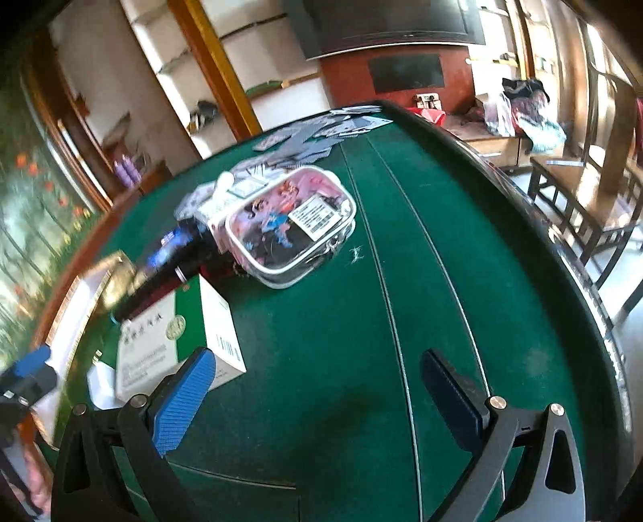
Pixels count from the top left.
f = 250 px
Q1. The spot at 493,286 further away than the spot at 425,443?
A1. Yes

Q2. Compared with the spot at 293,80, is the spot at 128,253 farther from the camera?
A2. No

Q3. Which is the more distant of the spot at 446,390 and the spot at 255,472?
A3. spot at 255,472

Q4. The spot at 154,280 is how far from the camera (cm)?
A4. 21.3

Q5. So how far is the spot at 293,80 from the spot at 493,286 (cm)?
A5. 159.8

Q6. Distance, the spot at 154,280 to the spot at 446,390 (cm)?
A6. 25.8

